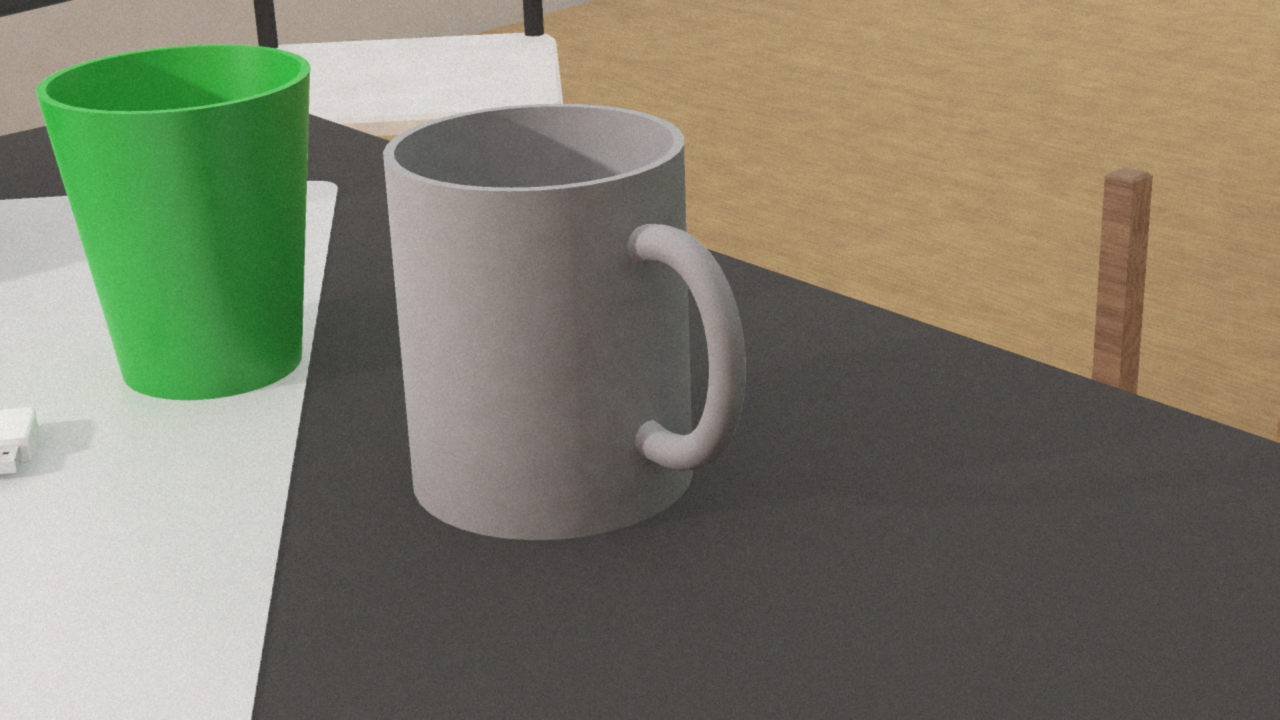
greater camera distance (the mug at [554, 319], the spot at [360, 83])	The spot at [360, 83].
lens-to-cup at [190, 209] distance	61 centimeters.
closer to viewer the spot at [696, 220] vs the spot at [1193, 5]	The spot at [696, 220].
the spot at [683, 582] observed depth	52 centimeters.
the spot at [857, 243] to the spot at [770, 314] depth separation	255 centimeters.
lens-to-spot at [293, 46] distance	274 centimeters.
